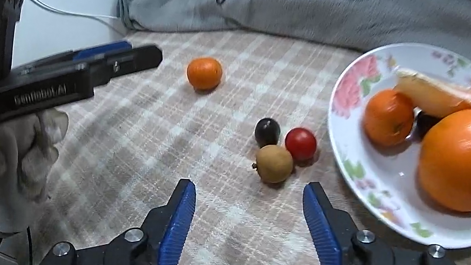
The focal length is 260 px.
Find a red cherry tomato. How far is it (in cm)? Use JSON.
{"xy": [301, 141], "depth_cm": 17.8}
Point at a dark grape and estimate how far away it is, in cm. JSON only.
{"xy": [266, 132], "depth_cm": 19.5}
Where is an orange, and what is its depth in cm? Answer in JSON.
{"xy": [388, 119], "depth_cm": 15.1}
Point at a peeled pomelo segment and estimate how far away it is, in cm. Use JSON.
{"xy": [439, 98], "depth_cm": 12.8}
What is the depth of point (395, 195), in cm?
13.6
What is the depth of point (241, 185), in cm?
19.1
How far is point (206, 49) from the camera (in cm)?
31.5
